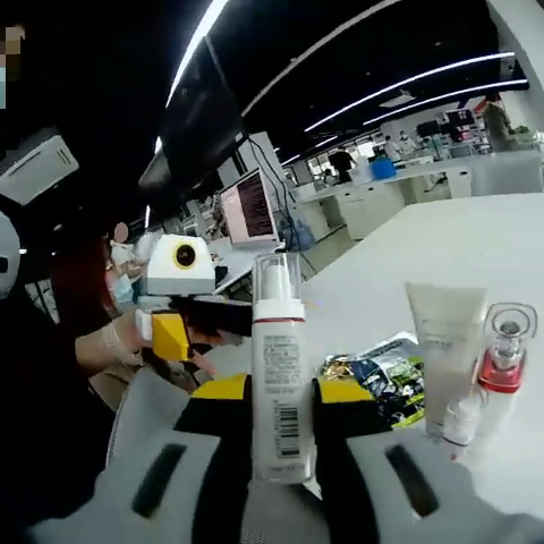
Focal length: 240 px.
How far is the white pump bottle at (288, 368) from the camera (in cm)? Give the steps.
Real size ≈ 2.7 cm
Opposite edges: (250, 369), (311, 368)
Size in the image = √((311 − 250)² + (369 − 368)²) = 61 px
Depth = focal length × real size ÷ size in the image = 240 × 2.7 ÷ 61 = 10.6 cm
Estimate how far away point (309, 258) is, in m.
3.33
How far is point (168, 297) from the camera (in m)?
0.21
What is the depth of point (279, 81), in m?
2.88
